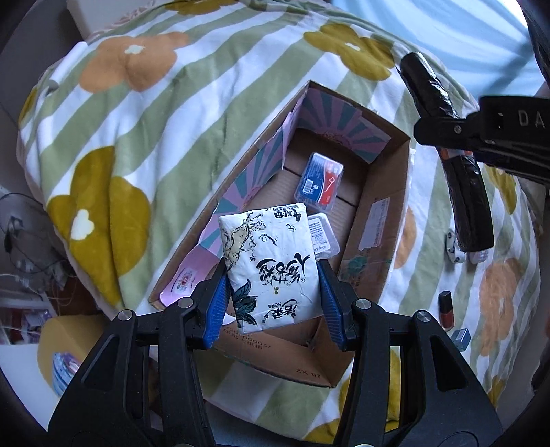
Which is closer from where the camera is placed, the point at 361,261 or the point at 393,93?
the point at 361,261

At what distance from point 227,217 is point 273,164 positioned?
0.552 ft

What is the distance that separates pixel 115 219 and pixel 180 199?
0.376 ft

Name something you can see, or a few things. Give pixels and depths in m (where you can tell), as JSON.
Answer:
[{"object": "clear case", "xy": [323, 233]}, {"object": "small blue box", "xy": [461, 339]}, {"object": "white tissue pack", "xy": [270, 265], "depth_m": 0.102}, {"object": "open cardboard box", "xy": [378, 219], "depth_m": 0.230}, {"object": "red nail polish bottle", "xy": [446, 311]}, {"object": "blue-red plastic case", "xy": [320, 182], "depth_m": 0.273}]

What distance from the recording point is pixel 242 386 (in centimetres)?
21.7

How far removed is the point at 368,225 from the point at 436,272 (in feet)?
0.612

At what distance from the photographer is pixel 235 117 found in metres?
0.340

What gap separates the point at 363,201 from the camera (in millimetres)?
287

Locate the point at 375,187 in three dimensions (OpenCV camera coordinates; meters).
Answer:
(0.145, -0.044, 0.269)

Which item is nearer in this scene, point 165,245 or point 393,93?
point 165,245

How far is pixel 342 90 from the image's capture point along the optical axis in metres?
0.364

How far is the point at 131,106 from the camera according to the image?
1.066 feet

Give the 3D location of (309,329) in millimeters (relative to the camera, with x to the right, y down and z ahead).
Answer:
(47, 142, 243)

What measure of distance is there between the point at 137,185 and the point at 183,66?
1.016 feet

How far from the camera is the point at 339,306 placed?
0.078 m

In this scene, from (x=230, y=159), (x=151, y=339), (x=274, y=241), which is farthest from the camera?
(x=230, y=159)

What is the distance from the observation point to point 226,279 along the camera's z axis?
0.336 ft

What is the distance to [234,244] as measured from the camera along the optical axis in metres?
0.104
